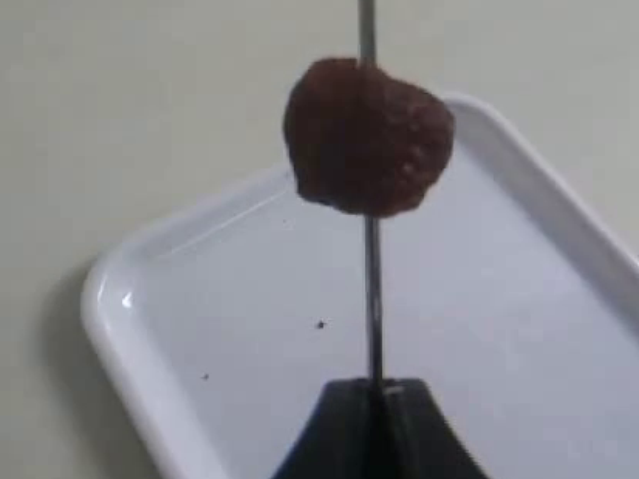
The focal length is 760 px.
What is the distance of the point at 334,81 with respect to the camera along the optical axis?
0.107 metres

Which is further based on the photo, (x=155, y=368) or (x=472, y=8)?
(x=472, y=8)

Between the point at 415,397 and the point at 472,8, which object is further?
the point at 472,8

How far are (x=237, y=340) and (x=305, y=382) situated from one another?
30 millimetres

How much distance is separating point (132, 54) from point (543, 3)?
207mm

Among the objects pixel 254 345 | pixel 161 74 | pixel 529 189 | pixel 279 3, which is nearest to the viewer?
pixel 254 345

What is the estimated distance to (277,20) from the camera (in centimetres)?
37.2

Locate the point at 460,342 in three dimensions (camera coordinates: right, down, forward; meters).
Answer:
(0.054, 0.039, 0.288)

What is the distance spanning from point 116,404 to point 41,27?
18.9 centimetres

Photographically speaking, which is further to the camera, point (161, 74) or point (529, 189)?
point (161, 74)

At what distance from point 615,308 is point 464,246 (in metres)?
0.064

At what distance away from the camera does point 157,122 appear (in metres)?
0.337

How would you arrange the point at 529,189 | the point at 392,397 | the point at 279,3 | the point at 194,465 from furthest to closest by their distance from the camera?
the point at 279,3 → the point at 529,189 → the point at 194,465 → the point at 392,397

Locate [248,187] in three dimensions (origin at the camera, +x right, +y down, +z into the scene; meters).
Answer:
(-0.029, -0.021, 0.313)

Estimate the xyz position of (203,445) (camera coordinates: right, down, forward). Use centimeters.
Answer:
(-3.9, 7.1, 26.5)

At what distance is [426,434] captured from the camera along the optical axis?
9.6cm

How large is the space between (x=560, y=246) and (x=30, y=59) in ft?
0.813

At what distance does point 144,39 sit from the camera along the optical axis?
1.187ft

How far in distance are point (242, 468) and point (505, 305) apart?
117 millimetres

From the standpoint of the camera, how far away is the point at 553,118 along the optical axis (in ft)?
1.145

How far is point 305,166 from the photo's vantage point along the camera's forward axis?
0.360 ft

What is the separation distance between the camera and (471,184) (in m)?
0.326

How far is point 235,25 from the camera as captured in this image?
1.211ft
